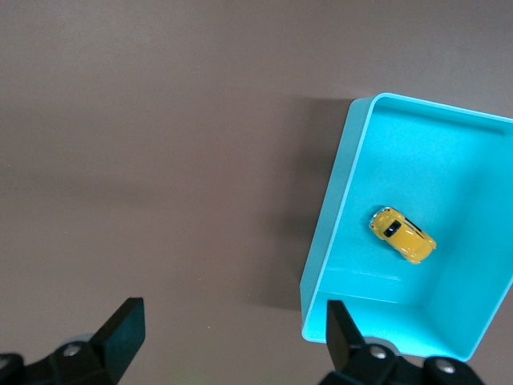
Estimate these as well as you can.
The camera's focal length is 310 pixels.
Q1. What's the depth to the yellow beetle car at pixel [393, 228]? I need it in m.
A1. 0.431 metres

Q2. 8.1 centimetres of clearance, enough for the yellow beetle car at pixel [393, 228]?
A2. yes

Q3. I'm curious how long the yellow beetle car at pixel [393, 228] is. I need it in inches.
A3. 3.6 inches

